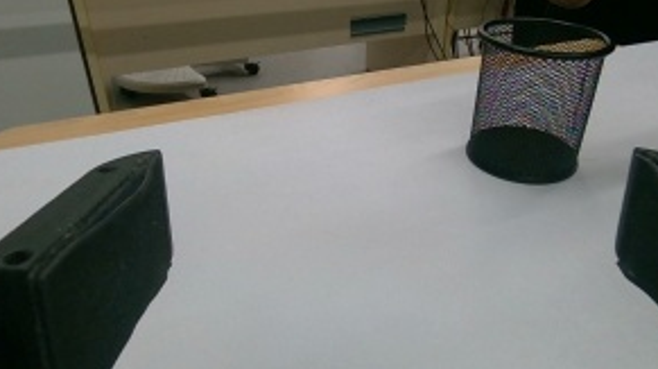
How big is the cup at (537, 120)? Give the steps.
True size ≈ 12.3 cm
Edge pixels: (530, 181), (549, 19)
Size in the image = √((549 − 530)² + (181 − 19)²) = 163 px
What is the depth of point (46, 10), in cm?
121.5
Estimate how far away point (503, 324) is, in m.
0.237
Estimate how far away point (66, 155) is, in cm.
38.4
